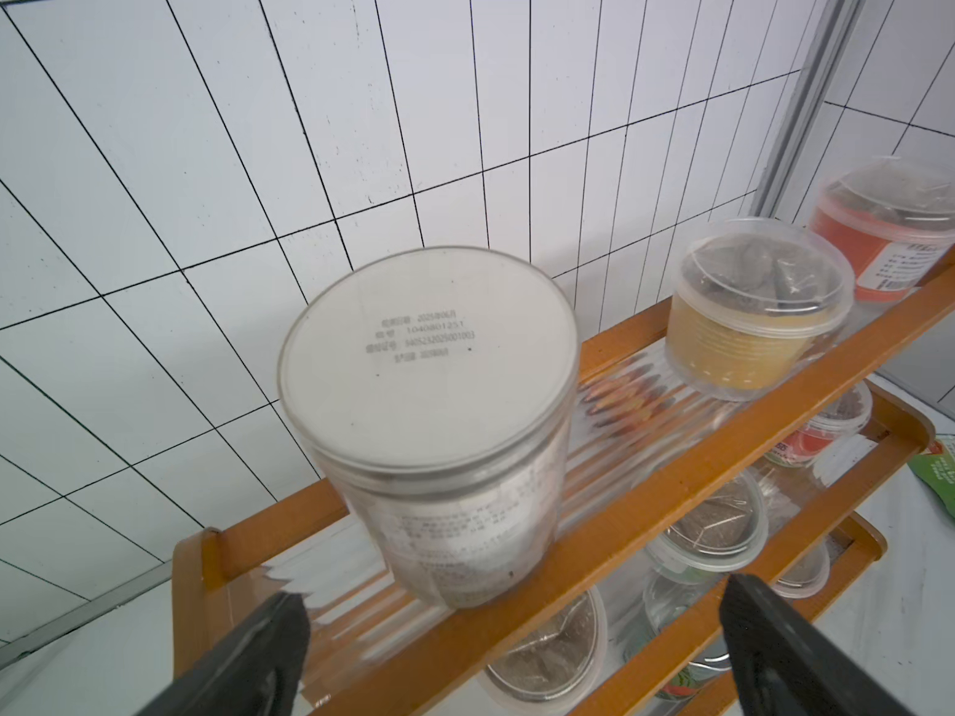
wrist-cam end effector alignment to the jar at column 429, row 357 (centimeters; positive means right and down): (-2, -3)
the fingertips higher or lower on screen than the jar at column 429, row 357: lower
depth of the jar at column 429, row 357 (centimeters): 12
